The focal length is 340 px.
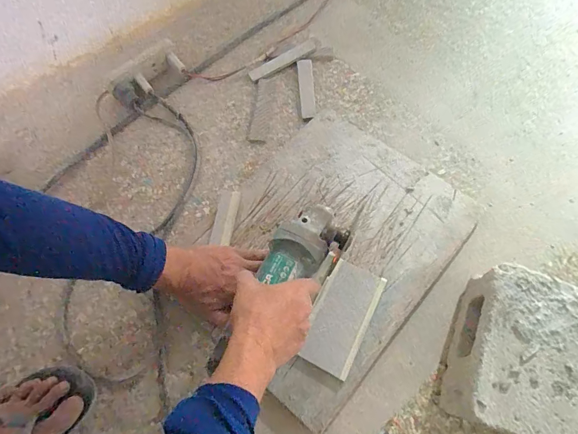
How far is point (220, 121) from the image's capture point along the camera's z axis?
0.658 m

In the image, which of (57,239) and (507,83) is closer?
(57,239)

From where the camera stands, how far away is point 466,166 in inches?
23.54

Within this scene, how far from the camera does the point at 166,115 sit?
2.180ft

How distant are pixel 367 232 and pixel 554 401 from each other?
294mm

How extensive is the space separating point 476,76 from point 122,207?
721 mm

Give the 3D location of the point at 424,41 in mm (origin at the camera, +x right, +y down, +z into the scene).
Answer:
(289, -375, 720)

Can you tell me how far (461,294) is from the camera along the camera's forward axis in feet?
1.644

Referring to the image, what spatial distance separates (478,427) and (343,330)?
20.9cm

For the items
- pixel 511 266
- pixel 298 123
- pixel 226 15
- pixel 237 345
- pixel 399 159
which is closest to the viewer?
pixel 237 345

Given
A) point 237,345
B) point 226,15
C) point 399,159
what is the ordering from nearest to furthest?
point 237,345, point 399,159, point 226,15

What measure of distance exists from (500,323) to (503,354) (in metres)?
0.034

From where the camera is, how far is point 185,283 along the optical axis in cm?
46.1

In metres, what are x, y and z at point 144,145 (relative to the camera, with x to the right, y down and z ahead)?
(-0.276, -0.137, 0.644)

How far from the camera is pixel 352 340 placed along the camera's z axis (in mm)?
462

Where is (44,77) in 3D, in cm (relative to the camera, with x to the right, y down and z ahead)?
(-49.6, -28.3, 68.4)

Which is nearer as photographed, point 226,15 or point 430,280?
point 430,280

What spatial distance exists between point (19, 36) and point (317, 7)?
60.7 centimetres

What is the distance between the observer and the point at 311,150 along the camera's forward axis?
596 mm

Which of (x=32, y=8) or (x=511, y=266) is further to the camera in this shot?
(x=32, y=8)

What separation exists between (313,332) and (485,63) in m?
0.636

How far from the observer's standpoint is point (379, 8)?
2.484ft

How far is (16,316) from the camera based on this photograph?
0.531 m
